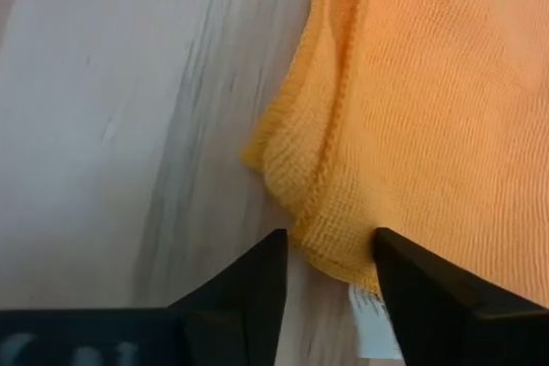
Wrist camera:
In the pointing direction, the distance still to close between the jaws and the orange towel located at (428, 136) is 27 mm.
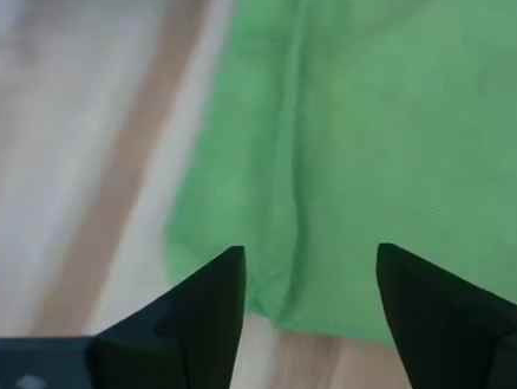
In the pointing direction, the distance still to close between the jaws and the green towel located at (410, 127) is 109 mm.
